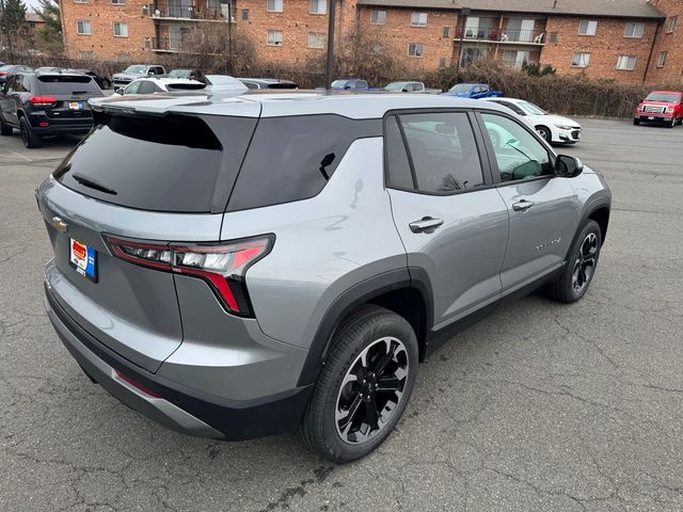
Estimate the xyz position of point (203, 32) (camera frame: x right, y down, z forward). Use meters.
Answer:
(-11.17, -18.07, 39.72)

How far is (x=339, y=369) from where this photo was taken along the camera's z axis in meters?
2.16

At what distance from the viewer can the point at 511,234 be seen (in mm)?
3096

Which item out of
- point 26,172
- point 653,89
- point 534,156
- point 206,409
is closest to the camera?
point 206,409

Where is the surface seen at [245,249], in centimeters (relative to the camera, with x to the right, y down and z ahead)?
(-35, -3, 179)

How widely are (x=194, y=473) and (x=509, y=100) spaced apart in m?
16.2

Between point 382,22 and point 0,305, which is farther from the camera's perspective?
point 382,22

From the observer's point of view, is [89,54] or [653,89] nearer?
[653,89]

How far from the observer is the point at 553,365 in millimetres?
3363

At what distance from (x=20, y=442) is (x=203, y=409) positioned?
1.30 meters

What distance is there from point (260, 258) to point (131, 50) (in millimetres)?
51455

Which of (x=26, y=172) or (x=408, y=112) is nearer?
(x=408, y=112)

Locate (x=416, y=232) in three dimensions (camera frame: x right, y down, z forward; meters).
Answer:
(0.36, -0.12, 2.37)

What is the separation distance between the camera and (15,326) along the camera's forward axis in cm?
359

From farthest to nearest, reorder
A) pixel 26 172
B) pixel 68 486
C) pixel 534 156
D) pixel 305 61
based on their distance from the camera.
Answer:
1. pixel 305 61
2. pixel 26 172
3. pixel 534 156
4. pixel 68 486

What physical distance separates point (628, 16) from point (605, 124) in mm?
22584

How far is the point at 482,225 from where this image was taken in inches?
111

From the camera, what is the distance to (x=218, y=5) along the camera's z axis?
147ft

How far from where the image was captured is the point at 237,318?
1794mm

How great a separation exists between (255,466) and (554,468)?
1471mm

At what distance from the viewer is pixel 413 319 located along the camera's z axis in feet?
8.68

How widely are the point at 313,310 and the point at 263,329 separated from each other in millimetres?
217

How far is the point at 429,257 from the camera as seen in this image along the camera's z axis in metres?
2.46
